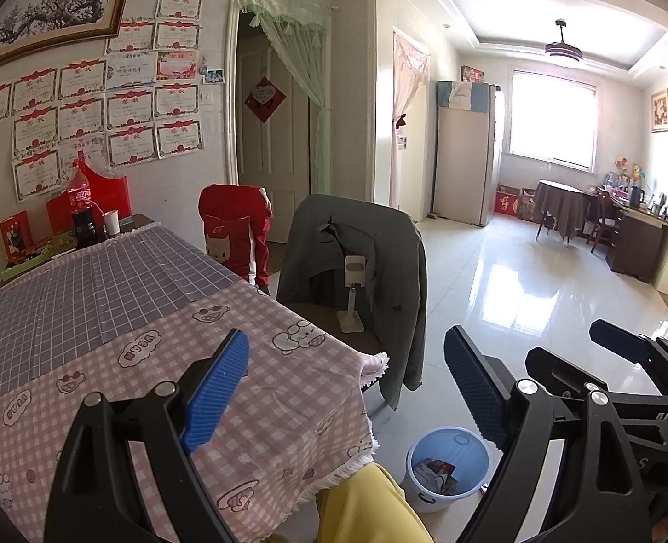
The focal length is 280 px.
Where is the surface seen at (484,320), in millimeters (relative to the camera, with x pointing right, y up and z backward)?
(930, -317, -1582)

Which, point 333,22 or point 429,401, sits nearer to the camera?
point 429,401

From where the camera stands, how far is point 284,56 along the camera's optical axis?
4.995ft

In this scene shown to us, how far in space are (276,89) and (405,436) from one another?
8.477ft

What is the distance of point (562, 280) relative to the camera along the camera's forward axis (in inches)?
76.39

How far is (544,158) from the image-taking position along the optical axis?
3121 millimetres

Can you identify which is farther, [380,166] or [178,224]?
[380,166]

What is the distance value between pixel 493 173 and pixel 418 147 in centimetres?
102.0

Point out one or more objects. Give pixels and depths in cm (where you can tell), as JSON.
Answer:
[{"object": "white cup", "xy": [111, 223], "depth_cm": 87.4}, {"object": "pink checked tablecloth", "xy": [160, 375]}, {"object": "cola bottle", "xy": [82, 209]}]

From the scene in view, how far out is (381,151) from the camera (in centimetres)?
210.4

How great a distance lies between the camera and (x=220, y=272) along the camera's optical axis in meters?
0.610

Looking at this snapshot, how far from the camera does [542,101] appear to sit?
2832 millimetres

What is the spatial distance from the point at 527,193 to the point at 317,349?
4290mm

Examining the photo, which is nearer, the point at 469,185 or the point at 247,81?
the point at 247,81

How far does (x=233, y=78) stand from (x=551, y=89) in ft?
14.313

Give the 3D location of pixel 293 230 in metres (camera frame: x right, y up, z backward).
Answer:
(-0.144, 0.145, -1.005)

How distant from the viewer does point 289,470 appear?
0.916ft

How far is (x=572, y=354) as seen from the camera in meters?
1.189
